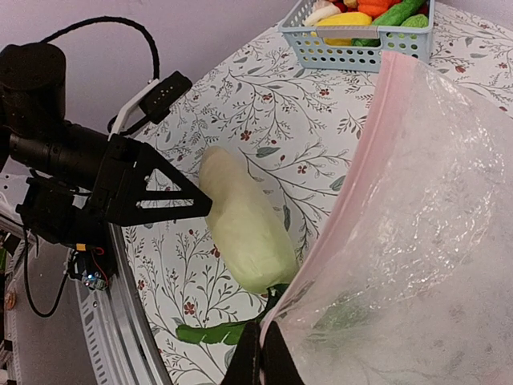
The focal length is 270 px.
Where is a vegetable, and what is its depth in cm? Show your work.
Location: (252, 240)
Edge pixels: (212, 234), (270, 204)
Apparent size = √((270 - 212)² + (234 - 204)²) = 65 px
True size ≈ 6.0 cm
Depth = focal length × true size / apparent size = 270 × 6.0 / 65 = 24.9 cm
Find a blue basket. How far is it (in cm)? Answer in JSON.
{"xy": [414, 42], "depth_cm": 25.0}
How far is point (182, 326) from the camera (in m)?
0.278
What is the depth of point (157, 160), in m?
0.199
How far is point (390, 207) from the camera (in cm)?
24.6
